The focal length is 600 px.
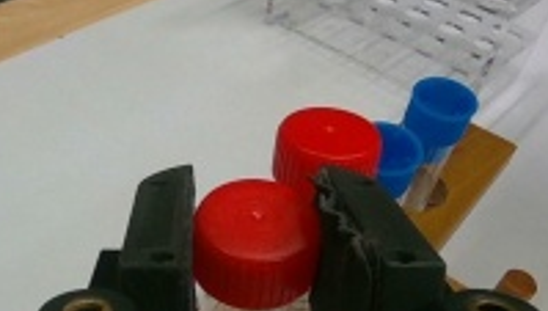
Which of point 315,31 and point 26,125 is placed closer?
point 26,125

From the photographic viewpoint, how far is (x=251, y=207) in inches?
3.77

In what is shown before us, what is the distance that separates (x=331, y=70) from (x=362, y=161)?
297mm

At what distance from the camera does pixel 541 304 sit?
10.75 inches

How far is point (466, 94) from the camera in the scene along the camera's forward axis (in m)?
0.161

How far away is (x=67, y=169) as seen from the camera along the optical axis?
0.290 metres

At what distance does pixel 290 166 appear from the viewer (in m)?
0.103

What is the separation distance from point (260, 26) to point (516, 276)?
0.935 feet

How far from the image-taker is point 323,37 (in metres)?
0.414

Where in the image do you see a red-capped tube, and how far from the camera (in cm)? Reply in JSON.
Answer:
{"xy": [254, 240], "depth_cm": 9.0}

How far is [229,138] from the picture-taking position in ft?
1.075

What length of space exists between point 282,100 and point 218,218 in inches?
10.81

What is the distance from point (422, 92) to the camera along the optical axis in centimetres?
16.1

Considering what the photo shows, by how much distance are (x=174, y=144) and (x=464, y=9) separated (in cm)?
17.1

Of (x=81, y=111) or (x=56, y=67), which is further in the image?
(x=56, y=67)

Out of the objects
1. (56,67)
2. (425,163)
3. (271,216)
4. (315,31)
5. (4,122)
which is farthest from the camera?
(315,31)

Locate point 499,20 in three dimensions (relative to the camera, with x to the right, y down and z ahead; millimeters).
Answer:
(115, -69, 332)

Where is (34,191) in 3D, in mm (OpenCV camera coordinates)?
(-115, 17, 275)
